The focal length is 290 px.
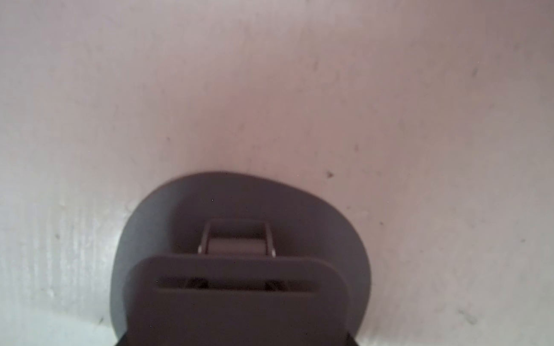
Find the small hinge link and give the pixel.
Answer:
(236, 241)

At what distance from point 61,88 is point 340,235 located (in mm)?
91

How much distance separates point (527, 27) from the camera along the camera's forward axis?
0.277 feet

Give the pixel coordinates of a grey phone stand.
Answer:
(242, 270)

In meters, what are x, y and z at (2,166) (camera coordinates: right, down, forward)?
(-0.085, -0.002, 0.078)

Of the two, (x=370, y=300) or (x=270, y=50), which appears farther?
(x=370, y=300)

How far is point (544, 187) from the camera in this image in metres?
0.10

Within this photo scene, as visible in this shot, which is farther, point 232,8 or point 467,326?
point 467,326

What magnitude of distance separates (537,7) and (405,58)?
1.30 inches

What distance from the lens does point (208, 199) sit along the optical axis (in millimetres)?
84

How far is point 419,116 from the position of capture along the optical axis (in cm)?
8.8

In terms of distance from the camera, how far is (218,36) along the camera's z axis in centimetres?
7.6

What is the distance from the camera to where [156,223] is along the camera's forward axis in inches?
3.31

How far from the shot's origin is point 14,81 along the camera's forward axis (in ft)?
0.24

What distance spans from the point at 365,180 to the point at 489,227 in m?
0.04

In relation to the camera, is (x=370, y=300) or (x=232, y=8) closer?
(x=232, y=8)

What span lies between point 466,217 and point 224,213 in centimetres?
7.5

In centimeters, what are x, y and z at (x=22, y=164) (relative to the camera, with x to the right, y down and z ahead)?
(-7.9, -0.2, 7.9)

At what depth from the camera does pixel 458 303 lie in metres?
0.11
